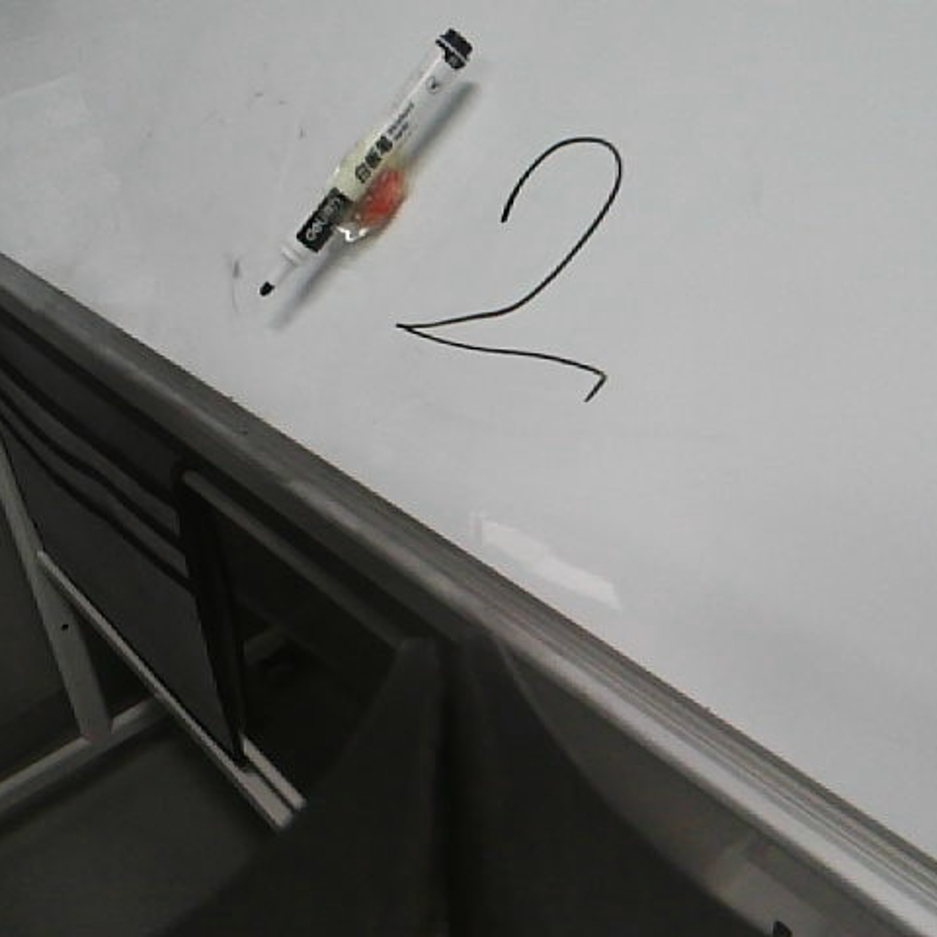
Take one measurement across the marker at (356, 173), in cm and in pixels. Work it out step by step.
Actual size ≈ 14.5 cm
Edge pixels: (262, 293), (464, 39)
Size in pixels = √((464 - 262)² + (293 - 39)²) = 325 px
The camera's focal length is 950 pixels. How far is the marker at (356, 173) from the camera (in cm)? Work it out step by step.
Distance = focal length · actual size / size in pixels = 950 · 14.5 / 325 = 42.4 cm
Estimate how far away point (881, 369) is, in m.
0.277
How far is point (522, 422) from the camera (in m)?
0.347
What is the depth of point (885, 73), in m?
0.302
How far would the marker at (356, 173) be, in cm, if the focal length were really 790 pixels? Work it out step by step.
Distance = focal length · actual size / size in pixels = 790 · 14.5 / 325 = 35.2 cm
